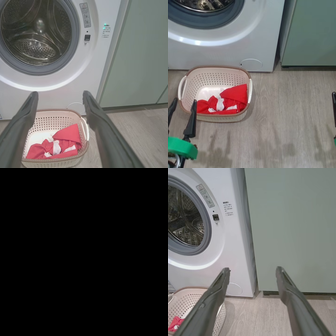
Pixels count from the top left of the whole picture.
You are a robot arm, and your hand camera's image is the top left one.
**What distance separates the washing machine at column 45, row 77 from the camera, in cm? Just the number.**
52.7

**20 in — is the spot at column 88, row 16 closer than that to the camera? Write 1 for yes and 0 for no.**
1

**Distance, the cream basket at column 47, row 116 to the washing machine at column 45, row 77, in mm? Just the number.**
209

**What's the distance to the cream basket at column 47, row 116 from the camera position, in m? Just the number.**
0.580

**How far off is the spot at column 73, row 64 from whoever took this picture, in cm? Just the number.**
52.3

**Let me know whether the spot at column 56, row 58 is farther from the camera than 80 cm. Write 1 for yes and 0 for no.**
0

